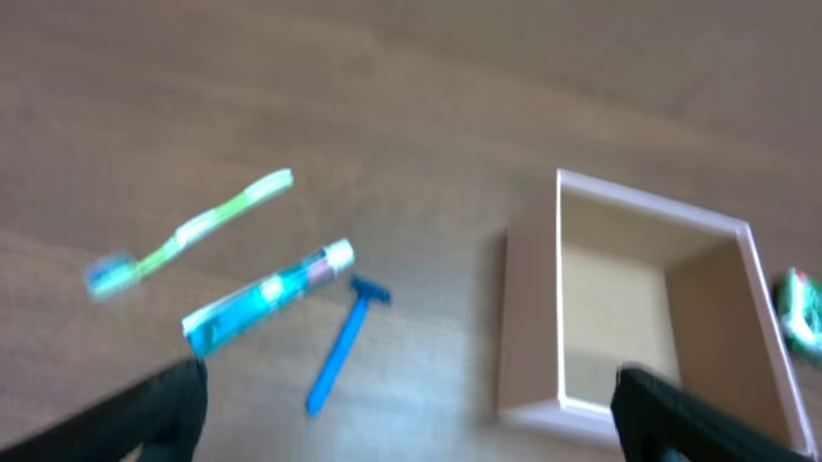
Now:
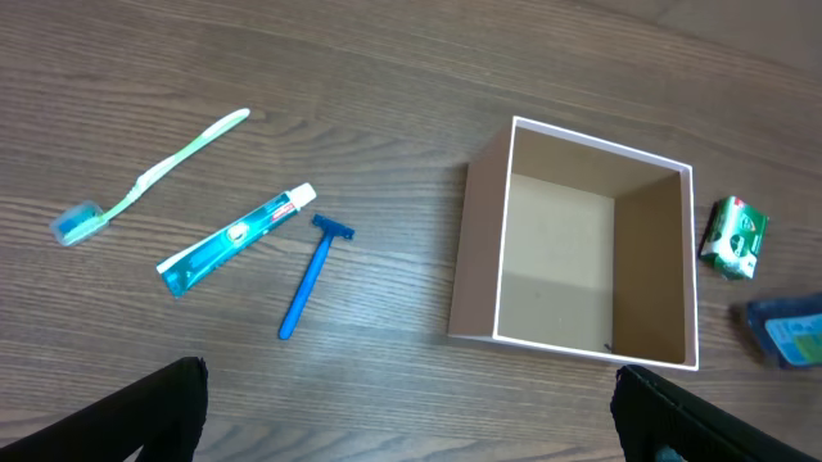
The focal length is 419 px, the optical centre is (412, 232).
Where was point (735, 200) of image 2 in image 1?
[796, 271]
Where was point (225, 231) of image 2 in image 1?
[258, 285]
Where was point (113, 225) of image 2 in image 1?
[147, 280]
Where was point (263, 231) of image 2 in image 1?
[298, 288]
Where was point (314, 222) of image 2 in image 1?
[350, 282]
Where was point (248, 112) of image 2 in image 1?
[290, 173]
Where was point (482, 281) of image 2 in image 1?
[537, 343]
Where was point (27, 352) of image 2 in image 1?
[25, 414]
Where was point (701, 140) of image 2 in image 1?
[743, 215]
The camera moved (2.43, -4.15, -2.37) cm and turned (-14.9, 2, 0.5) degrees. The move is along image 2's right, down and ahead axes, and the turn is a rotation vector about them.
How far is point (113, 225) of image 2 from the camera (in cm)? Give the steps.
Same point in image 1: (147, 280)
Lens distortion: small
Without the rotation = (147, 280) rotated by (14.9, -2, -0.5) degrees = (125, 173)
Parallax in y = 173 - 225 = -52 px
Pixels from centre = 173 - 232 = -59 px
Depth = (focal length * move down - pixels from centre * move ahead) / parallax = (419 * (-4.15) - (-59) * (-2.37)) / (-52) = (-1738.85 - 139.83) / (-52) = -1878.68 / (-52) = 36.1 cm
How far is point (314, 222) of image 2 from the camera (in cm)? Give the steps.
Same point in image 1: (350, 282)
Lens distortion: small
Without the rotation = (350, 282) rotated by (14.9, -2, -0.5) degrees = (335, 173)
Parallax in y = 173 - 222 = -49 px
Pixels from centre = 173 - 232 = -59 px
Depth = (focal length * move down - pixels from centre * move ahead) / parallax = (419 * (-4.15) - (-59) * (-2.37)) / (-49) = (-1738.85 - 139.83) / (-49) = -1878.68 / (-49) = 38.3 cm
